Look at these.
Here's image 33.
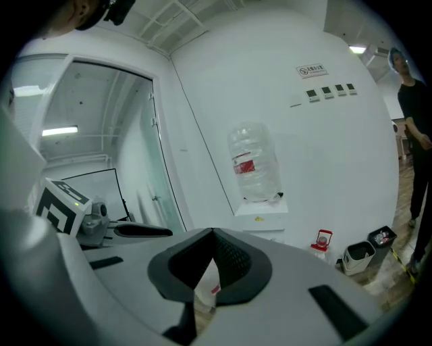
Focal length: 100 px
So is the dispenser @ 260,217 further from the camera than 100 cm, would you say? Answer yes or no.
no

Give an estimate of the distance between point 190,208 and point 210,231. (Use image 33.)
approximately 86.3 cm

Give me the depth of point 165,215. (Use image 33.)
approximately 132.5 cm

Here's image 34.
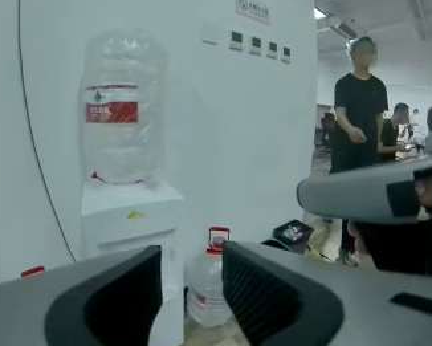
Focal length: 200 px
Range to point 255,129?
approximately 112.0 cm

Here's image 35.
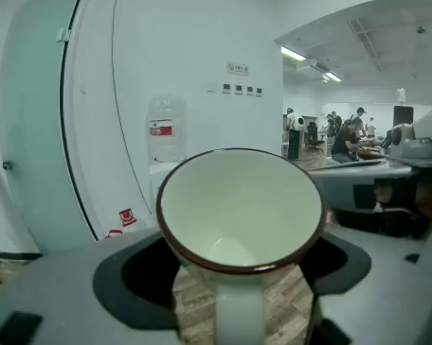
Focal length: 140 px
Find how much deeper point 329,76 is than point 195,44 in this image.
approximately 257.0 cm

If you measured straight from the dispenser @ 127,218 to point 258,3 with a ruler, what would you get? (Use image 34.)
approximately 125.5 cm

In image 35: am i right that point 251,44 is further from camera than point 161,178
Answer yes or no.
yes

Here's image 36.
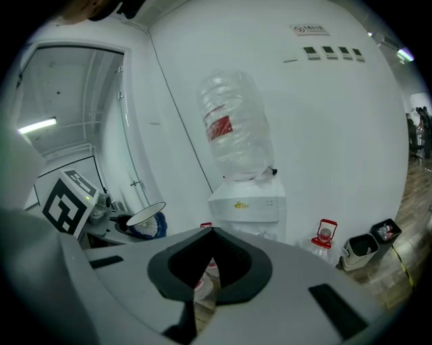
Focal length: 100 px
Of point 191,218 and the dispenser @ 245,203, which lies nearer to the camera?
the dispenser @ 245,203

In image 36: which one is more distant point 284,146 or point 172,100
point 172,100

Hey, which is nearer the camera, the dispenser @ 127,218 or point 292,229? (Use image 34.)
the dispenser @ 127,218

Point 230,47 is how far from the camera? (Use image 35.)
approximately 108.5 cm

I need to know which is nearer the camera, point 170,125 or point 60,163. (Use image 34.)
point 60,163

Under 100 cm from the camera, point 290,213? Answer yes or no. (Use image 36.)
yes

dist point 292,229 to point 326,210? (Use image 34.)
approximately 154.5 cm

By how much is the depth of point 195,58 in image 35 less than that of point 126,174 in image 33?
111.6 cm

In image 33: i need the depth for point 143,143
approximately 134.4 cm

